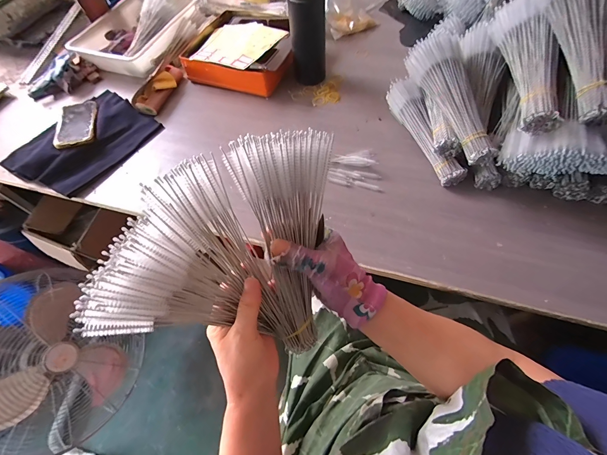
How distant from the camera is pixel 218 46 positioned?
769 mm

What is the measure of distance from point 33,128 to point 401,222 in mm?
905

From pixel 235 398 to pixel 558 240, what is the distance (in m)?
0.570

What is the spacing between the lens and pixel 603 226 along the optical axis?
51.8 centimetres

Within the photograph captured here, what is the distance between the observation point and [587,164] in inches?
17.44

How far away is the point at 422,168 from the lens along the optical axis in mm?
619

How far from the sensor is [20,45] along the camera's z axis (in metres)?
0.916

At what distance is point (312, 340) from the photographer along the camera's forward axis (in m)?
0.358

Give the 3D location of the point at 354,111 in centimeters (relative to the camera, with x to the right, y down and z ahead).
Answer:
(11.9, -27.3, 70.9)

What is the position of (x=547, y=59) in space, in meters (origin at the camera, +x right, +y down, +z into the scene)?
(0.367, -0.252, 0.455)

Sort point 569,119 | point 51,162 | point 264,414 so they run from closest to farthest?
point 264,414 < point 569,119 < point 51,162

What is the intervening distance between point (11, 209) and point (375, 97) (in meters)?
1.210

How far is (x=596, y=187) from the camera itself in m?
0.512

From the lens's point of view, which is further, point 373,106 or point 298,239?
point 373,106

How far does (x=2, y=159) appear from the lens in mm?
689

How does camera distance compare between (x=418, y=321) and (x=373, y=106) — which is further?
(x=373, y=106)

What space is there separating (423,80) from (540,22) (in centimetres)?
17.9

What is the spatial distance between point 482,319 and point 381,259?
0.231 metres

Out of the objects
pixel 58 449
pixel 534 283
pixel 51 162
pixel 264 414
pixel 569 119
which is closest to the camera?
pixel 264 414

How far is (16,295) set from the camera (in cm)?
87.3

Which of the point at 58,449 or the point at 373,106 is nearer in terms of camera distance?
the point at 373,106

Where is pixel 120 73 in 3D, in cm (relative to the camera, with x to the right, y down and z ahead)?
(-50.9, -42.8, 84.0)

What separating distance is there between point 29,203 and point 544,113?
1.338 metres
